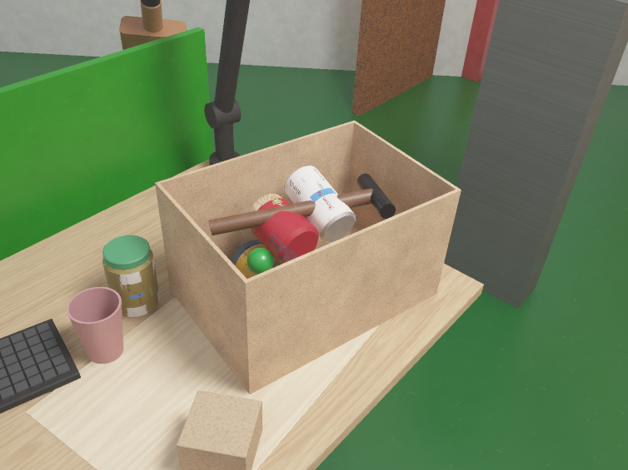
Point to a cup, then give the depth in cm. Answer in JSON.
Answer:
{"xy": [101, 333], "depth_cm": 85.5}

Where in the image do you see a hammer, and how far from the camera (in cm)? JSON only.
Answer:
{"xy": [308, 208], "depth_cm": 95.0}

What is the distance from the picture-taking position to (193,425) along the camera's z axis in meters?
0.75

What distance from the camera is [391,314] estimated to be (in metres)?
1.00

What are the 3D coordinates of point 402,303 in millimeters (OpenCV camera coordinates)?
(147, 113, 1000)

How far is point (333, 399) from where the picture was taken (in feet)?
2.87

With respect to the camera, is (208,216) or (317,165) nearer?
(208,216)

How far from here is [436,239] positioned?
0.95 metres

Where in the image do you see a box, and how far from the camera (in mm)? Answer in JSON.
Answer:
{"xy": [221, 437], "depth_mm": 742}

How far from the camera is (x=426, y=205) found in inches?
34.80

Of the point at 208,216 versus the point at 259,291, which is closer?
the point at 259,291

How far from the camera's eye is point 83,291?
0.88m

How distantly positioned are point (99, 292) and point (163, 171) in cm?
53.7

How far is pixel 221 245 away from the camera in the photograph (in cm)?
104.1

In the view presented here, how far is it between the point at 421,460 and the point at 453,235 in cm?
91.3

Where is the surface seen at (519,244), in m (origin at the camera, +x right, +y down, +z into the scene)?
(0.748, 0.033, 2.193)

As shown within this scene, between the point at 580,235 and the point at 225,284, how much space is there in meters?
2.34

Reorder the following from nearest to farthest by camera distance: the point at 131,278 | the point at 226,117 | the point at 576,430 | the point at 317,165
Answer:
the point at 131,278 < the point at 317,165 < the point at 226,117 < the point at 576,430

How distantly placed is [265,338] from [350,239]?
6.95 inches

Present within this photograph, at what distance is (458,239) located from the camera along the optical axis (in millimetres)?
2371

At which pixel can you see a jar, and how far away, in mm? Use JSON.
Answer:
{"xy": [132, 274], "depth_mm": 921}
